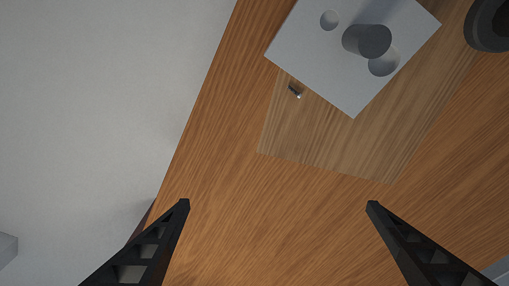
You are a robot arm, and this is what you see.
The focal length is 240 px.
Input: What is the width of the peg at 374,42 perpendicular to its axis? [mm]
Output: 34 millimetres
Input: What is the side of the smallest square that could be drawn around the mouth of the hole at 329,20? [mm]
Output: 25 millimetres
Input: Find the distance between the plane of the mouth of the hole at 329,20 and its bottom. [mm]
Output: 7 millimetres
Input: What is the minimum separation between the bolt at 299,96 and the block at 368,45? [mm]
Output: 18 millimetres
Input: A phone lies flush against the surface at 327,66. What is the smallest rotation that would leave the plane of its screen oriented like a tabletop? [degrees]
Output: 0°
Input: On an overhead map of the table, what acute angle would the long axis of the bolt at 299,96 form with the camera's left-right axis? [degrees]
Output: 37°
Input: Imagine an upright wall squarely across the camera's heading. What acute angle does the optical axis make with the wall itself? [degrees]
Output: 27°
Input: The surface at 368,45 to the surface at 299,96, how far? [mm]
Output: 139 millimetres
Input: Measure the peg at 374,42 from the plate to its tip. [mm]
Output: 68 millimetres
